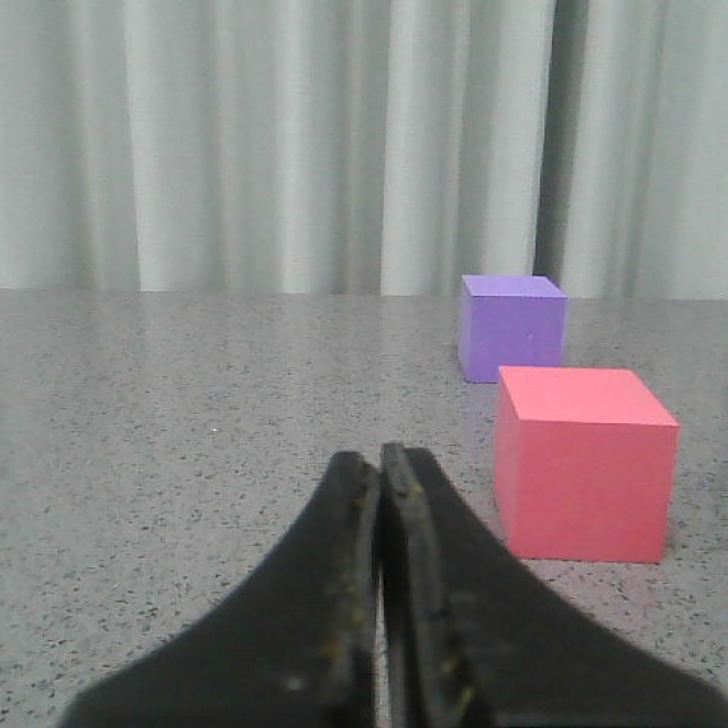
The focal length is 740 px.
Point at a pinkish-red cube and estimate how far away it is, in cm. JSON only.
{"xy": [583, 436], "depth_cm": 28.2}
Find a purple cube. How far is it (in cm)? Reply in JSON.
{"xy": [513, 314], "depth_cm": 47.4}
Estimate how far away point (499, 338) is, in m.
0.48
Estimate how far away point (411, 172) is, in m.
0.68
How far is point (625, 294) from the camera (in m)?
0.74
